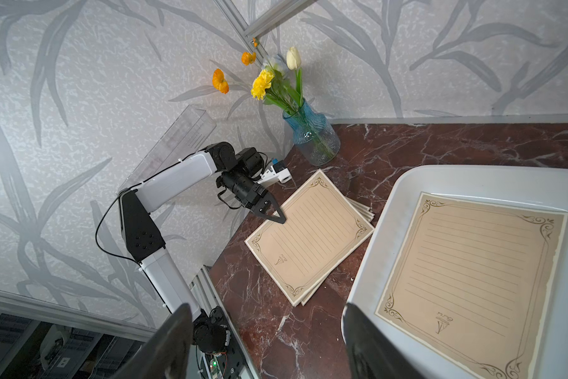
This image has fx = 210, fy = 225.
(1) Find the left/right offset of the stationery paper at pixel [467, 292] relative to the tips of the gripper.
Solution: 31.7 centimetres to the right
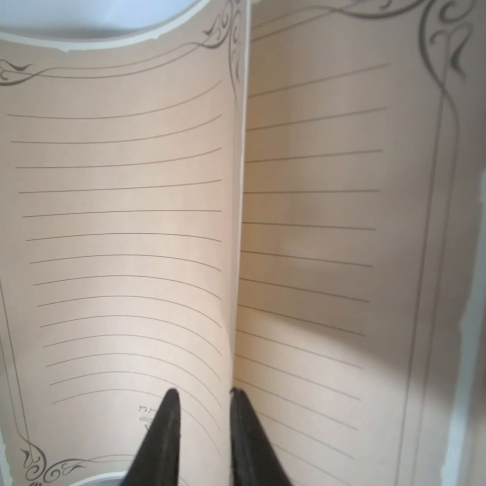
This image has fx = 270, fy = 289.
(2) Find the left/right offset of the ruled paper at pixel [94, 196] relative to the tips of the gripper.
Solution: 5.7 centimetres to the left
